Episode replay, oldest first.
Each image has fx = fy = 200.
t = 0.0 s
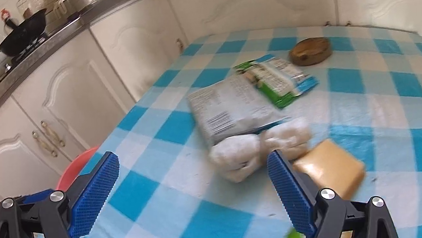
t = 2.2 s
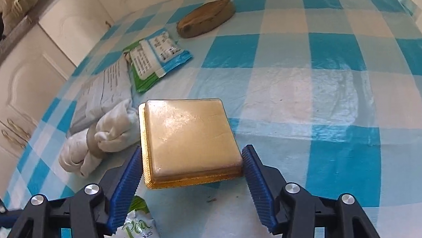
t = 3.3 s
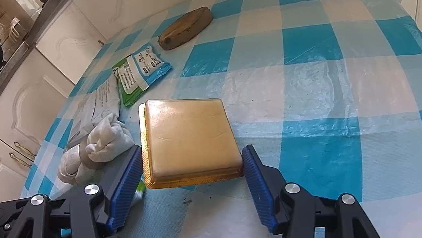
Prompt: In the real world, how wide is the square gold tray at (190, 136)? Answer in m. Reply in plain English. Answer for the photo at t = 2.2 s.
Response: About 0.056 m, judging by the image.

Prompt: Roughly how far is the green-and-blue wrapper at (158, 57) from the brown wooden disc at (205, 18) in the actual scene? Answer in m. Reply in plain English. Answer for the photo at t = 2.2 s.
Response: I'd say 0.081 m.

